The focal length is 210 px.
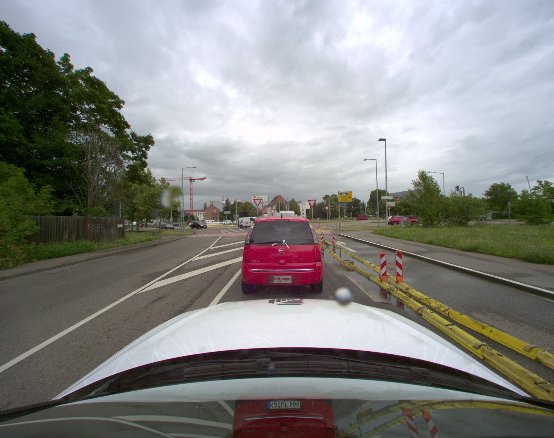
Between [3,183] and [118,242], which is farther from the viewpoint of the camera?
[118,242]

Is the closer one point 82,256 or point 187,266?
point 187,266

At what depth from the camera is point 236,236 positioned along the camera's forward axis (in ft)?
66.6

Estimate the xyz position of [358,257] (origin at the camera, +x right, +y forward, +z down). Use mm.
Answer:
(3069, 7928, 1423)

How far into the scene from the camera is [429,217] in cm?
2028

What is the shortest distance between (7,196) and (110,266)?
665 centimetres

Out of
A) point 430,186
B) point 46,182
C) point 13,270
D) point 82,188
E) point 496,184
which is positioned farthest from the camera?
point 496,184

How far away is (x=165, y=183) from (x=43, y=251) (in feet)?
90.1

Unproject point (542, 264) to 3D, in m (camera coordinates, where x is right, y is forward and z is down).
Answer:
(7.30, 5.65, 1.24)

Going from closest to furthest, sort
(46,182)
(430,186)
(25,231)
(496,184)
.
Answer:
(25,231), (46,182), (430,186), (496,184)

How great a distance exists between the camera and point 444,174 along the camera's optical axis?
4122 cm

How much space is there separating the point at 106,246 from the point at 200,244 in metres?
5.61

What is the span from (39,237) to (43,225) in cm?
61

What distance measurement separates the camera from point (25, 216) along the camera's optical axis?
9.80 meters

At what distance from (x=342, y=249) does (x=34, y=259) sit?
45.6 feet

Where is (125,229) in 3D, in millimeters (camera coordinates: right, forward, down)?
(-11775, 16968, 795)

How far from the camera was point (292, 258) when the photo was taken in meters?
4.03

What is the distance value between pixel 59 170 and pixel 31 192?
19.5ft

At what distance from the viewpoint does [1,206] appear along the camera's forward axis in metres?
8.46

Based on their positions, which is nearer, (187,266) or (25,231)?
(187,266)

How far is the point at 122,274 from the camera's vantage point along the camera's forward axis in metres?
6.75

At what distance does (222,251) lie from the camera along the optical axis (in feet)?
34.9

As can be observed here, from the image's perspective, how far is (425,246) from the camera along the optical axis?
9.68 meters
